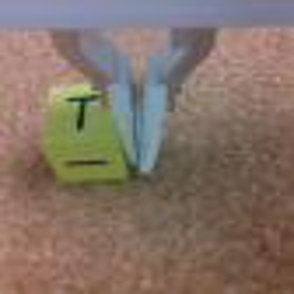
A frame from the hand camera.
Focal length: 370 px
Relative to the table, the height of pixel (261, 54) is 0.0cm.
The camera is 16.1cm above the table.
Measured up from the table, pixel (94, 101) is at 2.7cm.
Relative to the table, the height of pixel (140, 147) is 2.0cm.
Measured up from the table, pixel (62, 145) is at 2.1cm.
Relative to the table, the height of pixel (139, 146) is 1.9cm.
